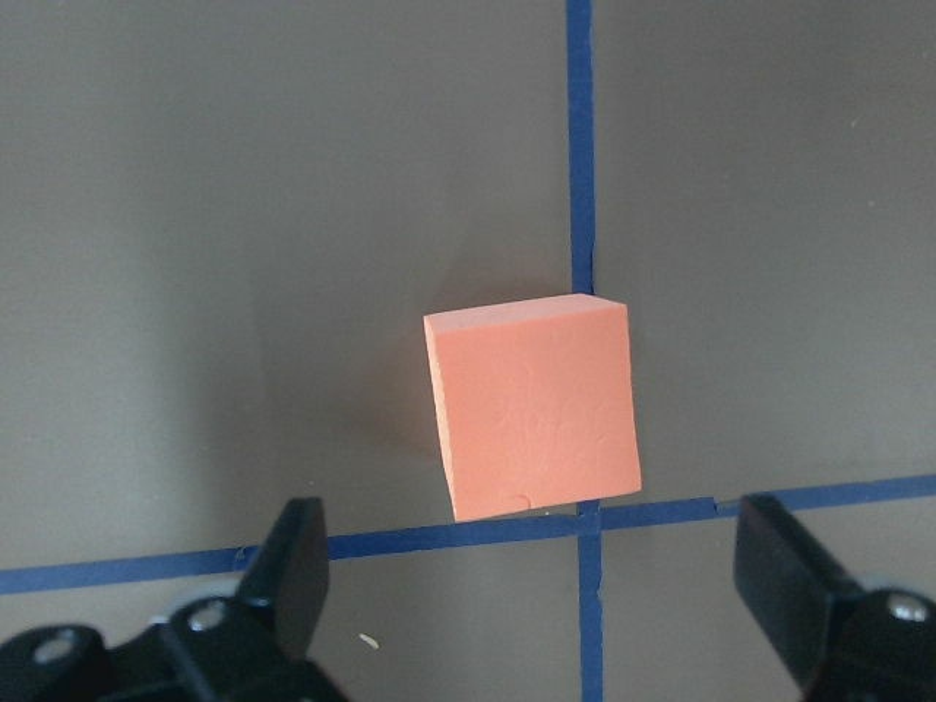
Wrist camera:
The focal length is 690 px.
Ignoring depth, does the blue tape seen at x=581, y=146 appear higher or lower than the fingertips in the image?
Higher.
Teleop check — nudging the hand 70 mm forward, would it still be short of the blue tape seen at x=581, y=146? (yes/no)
Yes.
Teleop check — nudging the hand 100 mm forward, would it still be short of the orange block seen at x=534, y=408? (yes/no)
No.
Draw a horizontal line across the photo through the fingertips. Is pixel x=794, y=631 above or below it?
Below.
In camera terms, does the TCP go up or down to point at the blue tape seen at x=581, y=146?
Up.
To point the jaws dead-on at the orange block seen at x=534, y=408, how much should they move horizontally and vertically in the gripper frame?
Right 4 mm, then up 8 mm.
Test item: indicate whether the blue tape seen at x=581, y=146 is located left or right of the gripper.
Right.
